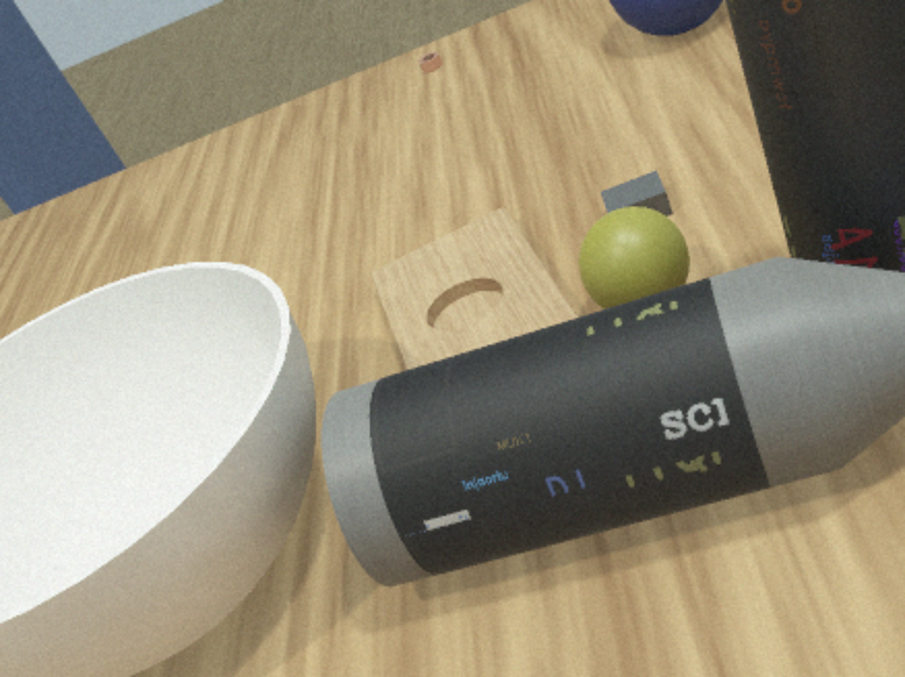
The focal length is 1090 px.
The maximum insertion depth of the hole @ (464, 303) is 0.7 cm.
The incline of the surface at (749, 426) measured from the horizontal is 72 degrees.
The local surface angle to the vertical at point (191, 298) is 8 degrees.
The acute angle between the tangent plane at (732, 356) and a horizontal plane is 37 degrees.
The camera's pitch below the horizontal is 32 degrees.
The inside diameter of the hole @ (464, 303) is 3.3 cm.
